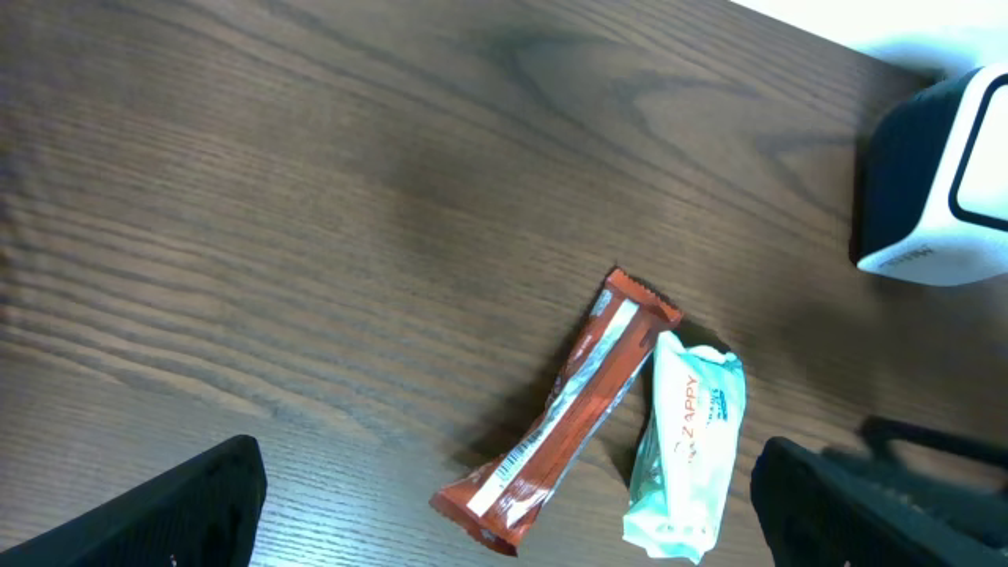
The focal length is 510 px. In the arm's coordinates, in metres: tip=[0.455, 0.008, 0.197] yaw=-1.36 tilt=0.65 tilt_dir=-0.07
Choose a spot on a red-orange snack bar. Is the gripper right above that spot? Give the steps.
Red-orange snack bar: at (492, 503)
Where the gripper would land: (430, 401)
Offset right in the picture ~ 0.031 m
Offset up in the picture ~ -0.048 m
Picture right, in the arm's axes = (cos(yaw), sin(yaw)) = (cos(-1.36), sin(-1.36)) = (0.209, -0.978)
Picture up, in the arm's axes = (-sin(yaw), cos(yaw)) = (0.978, 0.209)
Move = offset right * picture right + offset up * picture up = 0.031 * (0.209, -0.978) + (-0.048) * (0.978, 0.209) = (-0.040, -0.040) m
Target = tip + move = (0.455, 0.008) + (-0.040, -0.040) = (0.415, -0.032) m
Distance to move = sqrt((-0.040)**2 + (-0.040)**2) = 0.057 m
Lined up (within 0.02 m)? 0.057 >= 0.02, so no
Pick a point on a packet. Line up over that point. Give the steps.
Packet: at (681, 479)
Where the gripper would land: (430, 401)
Offset right in the picture ~ 0.126 m
Offset up in the picture ~ -0.037 m
Picture right, in the arm's axes = (cos(yaw), sin(yaw)) = (cos(-1.36), sin(-1.36)) = (0.209, -0.978)
Picture up, in the arm's axes = (-sin(yaw), cos(yaw)) = (0.978, 0.209)
Move = offset right * picture right + offset up * picture up = 0.126 * (0.209, -0.978) + (-0.037) * (0.978, 0.209) = (-0.010, -0.131) m
Target = tip + move = (0.455, 0.008) + (-0.010, -0.131) = (0.445, -0.123) m
Distance to move = sqrt((-0.010)**2 + (-0.131)**2) = 0.131 m
Lined up to begin with (within 0.02 m)? 0.131 >= 0.02, so no
